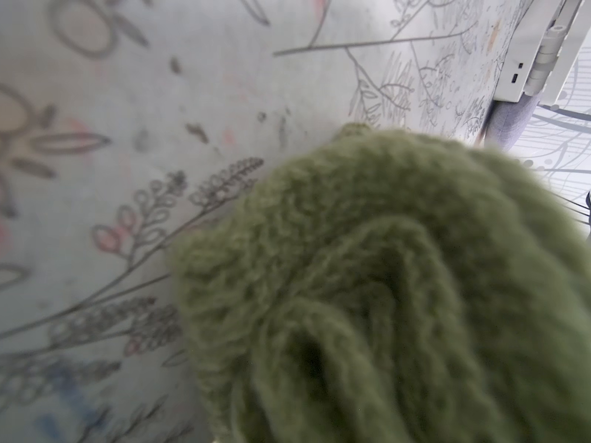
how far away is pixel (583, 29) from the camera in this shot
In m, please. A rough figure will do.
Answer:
0.24 m
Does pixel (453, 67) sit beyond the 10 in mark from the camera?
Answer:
no
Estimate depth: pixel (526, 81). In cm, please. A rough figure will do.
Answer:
26 cm
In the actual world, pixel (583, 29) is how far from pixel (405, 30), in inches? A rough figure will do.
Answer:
11 in
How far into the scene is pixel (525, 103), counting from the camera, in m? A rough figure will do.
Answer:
0.28 m
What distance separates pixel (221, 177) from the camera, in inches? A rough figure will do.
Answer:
2 in
